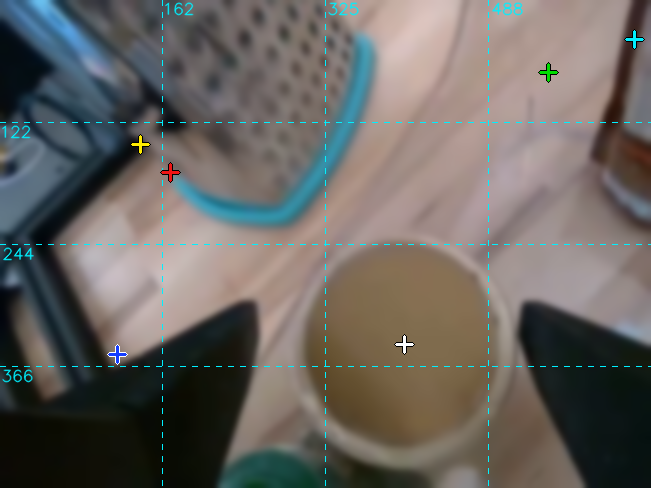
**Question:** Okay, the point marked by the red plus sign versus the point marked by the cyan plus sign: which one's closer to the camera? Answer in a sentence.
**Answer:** Between the point marked by the red plus sign and the point marked by the cyan plus sign, the one more in the foreground is the point marked by the cyan plus sign.

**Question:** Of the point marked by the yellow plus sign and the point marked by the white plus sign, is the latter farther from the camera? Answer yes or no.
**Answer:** no

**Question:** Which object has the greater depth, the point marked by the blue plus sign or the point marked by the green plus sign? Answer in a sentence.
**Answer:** Comparing how far the point marked by the blue plus sign and the point marked by the green plus sign are from the camera, the farther is the point marked by the blue plus sign.

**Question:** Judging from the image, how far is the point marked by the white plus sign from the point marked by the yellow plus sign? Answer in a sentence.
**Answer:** From the point marked by the white plus sign to the point marked by the yellow plus sign it is 30.0 cm.

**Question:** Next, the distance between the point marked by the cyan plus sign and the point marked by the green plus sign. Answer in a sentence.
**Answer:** Between the point marked by the cyan plus sign and the point marked by the green plus sign, the distance is 11.5 cm.

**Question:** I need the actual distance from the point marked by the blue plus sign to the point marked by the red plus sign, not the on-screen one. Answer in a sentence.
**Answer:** The point marked by the blue plus sign and the point marked by the red plus sign are 13.0 cm apart.

